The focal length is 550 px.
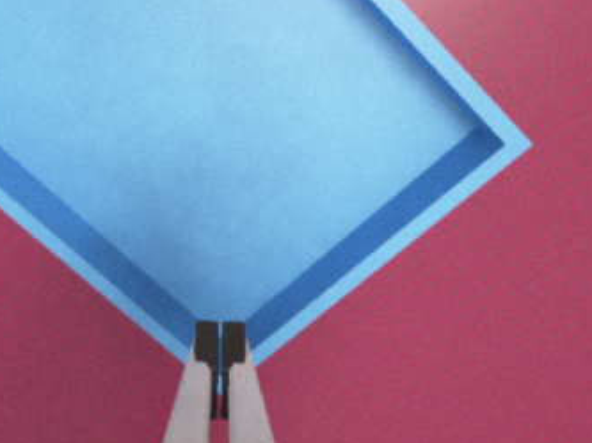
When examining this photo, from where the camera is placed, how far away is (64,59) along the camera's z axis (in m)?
0.251

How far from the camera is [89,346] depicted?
0.323 meters

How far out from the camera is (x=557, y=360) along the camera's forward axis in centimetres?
35.2

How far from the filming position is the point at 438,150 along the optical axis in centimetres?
29.0

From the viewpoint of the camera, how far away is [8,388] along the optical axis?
331 mm

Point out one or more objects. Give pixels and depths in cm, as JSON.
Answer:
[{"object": "tray", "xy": [152, 43], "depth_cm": 25.2}]

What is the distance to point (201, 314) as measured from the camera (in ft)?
1.040
